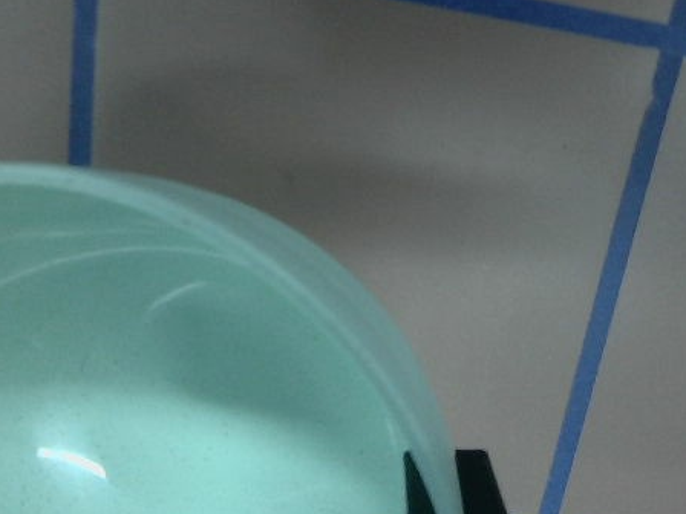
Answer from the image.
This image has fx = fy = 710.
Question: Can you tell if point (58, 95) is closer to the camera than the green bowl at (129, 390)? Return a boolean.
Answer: False

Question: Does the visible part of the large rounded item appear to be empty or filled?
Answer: The visible part appears to be empty.

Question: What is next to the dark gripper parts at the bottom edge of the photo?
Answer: The rim of a pale green bowl is next to the dark gripper parts.

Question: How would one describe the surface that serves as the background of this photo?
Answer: It is a plain, pale greyish surface marked with blue lines.

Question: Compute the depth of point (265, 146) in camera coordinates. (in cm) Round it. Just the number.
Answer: 30

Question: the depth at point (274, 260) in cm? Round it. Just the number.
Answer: 17

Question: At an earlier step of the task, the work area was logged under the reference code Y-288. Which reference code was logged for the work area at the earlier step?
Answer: Reference code Y-288.

